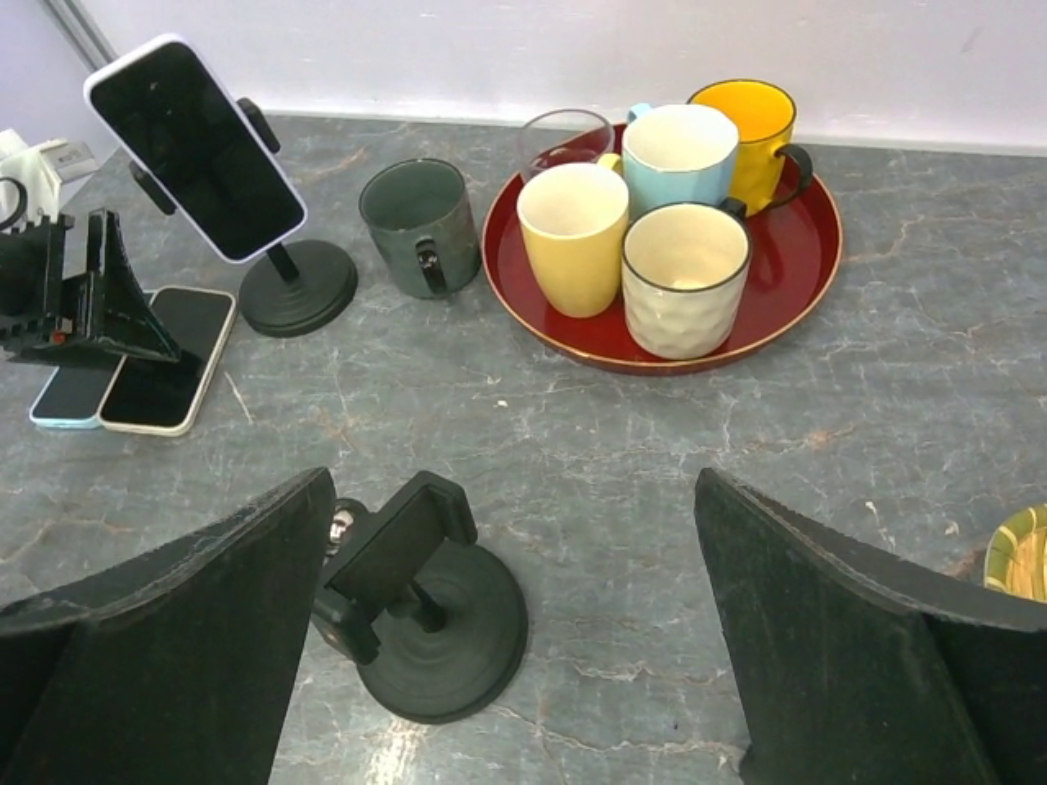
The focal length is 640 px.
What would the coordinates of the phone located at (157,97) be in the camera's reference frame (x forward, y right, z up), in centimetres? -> (39.5, -22.7, 18.5)
